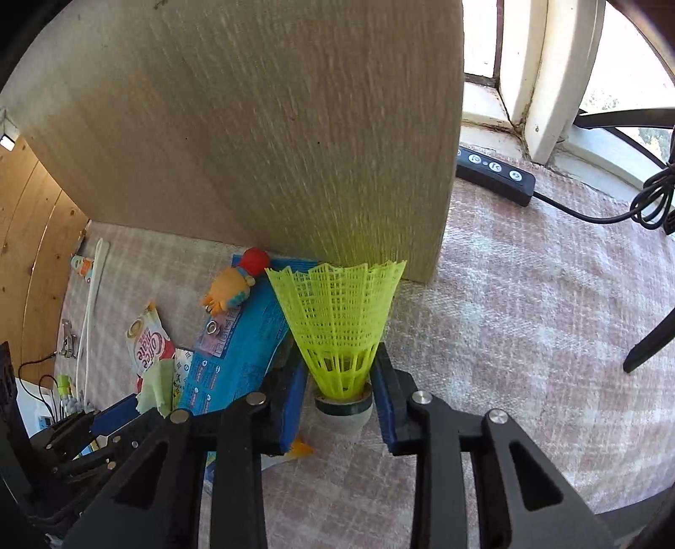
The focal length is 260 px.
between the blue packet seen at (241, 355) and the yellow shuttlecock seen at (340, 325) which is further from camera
the blue packet
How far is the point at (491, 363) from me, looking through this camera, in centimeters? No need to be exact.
11 centimeters
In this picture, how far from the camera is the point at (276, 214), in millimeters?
121 millimeters
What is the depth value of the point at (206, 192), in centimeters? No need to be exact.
12 centimeters
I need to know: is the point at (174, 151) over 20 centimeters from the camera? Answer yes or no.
no
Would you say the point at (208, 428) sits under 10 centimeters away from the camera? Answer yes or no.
yes
